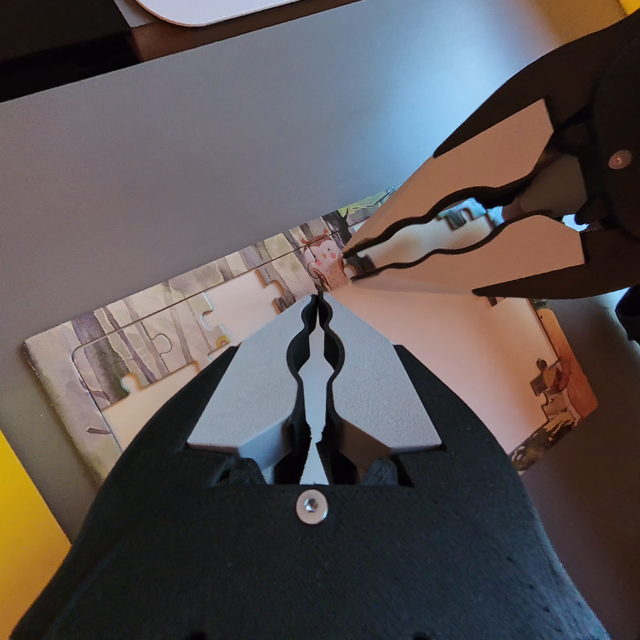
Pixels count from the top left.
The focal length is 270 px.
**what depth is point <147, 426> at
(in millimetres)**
69 millimetres

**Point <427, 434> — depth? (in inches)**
2.6 inches

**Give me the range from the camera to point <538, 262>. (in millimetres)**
113 millimetres

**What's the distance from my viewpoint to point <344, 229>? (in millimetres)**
170 millimetres

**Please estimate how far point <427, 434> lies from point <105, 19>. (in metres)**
0.256 metres

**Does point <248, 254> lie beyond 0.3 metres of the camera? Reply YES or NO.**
NO

